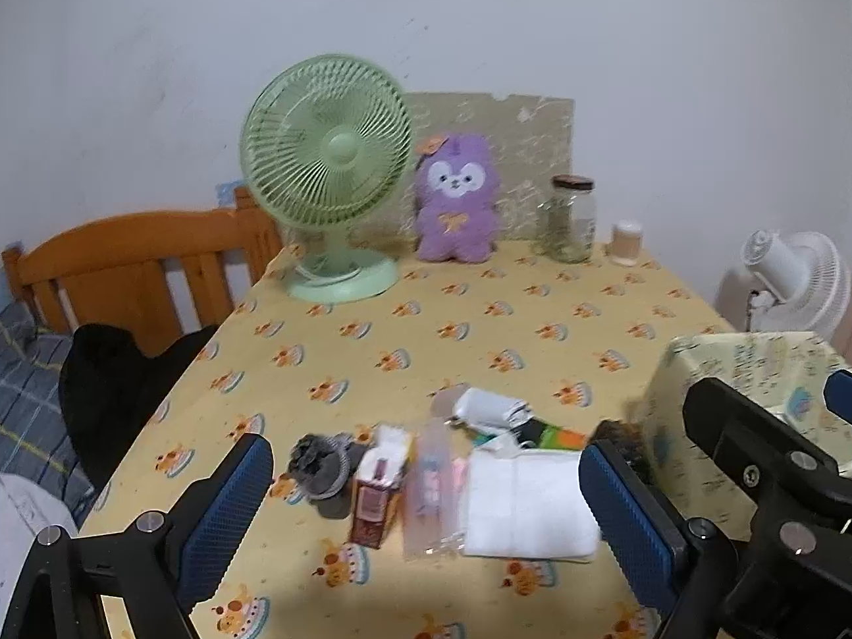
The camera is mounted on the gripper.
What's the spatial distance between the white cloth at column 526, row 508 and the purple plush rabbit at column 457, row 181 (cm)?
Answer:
about 52.4 cm
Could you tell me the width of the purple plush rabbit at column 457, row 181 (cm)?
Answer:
about 12.5 cm
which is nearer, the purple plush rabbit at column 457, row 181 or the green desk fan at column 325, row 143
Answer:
the green desk fan
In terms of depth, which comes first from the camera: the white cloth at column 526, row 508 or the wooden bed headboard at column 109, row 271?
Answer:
the white cloth
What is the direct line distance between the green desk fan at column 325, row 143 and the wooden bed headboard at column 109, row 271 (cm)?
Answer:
about 72.0 cm
